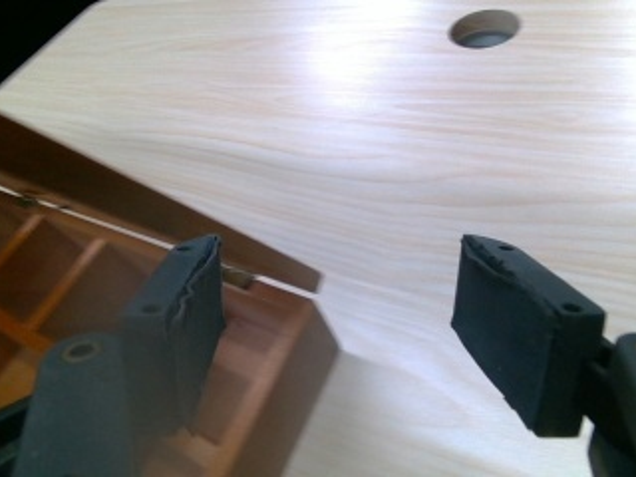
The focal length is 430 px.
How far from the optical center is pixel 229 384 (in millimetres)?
215

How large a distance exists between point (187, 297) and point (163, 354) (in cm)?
1.1

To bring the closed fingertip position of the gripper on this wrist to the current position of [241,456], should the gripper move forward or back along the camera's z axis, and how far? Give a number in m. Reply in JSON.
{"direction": "forward", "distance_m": 0.036}

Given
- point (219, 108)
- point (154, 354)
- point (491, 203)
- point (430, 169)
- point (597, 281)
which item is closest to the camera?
point (154, 354)

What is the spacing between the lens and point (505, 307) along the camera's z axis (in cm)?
8.0

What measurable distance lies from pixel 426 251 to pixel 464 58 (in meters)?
0.166

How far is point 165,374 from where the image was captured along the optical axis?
0.067m

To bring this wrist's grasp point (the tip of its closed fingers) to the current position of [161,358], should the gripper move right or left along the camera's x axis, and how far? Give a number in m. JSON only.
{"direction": "left", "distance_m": 0.029}

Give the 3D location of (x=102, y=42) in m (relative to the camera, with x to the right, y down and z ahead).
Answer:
(-0.265, -0.240, 0.516)

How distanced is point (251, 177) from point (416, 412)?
0.186 meters

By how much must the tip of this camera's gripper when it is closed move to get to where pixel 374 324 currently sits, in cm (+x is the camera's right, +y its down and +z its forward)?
(2.3, 3.7, 10.4)

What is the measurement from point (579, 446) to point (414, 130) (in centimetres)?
19.5

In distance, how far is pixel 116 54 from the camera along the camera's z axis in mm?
483

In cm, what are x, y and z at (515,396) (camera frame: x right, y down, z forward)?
(3.5, 2.8, 7.9)

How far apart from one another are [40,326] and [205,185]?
0.468 ft

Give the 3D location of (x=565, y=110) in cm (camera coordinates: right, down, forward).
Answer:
(14.7, -7.7, 26.2)

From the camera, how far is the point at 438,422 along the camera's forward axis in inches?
7.26

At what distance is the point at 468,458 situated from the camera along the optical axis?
0.174 meters

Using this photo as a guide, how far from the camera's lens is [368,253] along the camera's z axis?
241mm

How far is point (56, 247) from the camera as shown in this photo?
26.4cm

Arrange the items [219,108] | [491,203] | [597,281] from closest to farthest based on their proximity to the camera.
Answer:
[597,281]
[491,203]
[219,108]

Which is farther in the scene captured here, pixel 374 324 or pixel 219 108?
pixel 219 108

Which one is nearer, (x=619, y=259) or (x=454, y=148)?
(x=619, y=259)

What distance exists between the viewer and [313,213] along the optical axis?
26.8cm

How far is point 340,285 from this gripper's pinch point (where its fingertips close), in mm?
123

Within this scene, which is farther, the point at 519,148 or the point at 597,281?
the point at 519,148

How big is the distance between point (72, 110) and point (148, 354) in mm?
459
